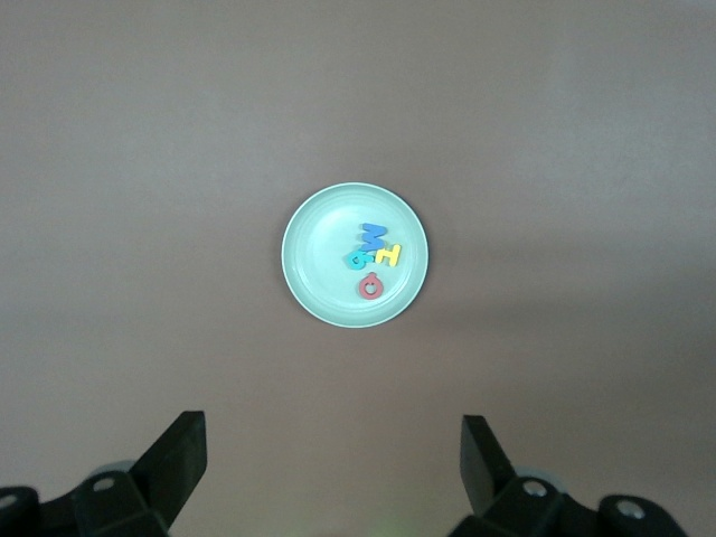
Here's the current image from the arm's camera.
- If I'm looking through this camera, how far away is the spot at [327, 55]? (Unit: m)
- roughly 0.571 metres
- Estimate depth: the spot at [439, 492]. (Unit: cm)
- roughly 67.6 centimetres
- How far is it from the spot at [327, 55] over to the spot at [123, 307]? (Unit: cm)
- roughly 45.7 centimetres
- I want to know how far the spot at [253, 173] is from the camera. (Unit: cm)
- roughly 59.7 centimetres
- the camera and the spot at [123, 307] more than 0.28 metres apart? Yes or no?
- yes
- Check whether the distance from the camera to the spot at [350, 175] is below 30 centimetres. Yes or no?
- no
